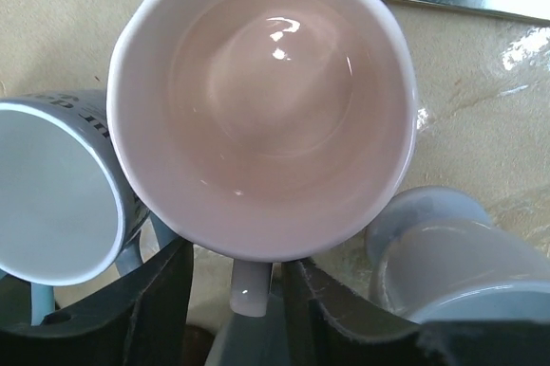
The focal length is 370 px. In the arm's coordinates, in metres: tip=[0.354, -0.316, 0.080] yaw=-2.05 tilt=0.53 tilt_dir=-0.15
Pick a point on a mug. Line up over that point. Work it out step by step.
Mug: at (262, 209)
Where the gripper would land: (236, 244)
Offset right in the picture ≈ 0.010 m
Offset up in the picture ≈ 0.017 m
Picture right, in the arm's axes = (cos(yaw), sin(yaw)) = (cos(-2.05), sin(-2.05)) = (-0.461, -0.887)
Picture up, in the arm's axes = (-sin(yaw), cos(yaw)) = (0.887, -0.461)
Move = offset right × picture right + offset up × picture up = 0.010 × (-0.461, -0.887) + 0.017 × (0.887, -0.461) = (0.010, -0.017) m
Target = tip + move = (0.354, -0.316) + (0.010, -0.017) = (0.364, -0.333) m
Distance to move = √(0.010² + (-0.017)²) = 0.01972 m
Already lined up (within 0.02 m)? 0.01972 < 0.02, so yes
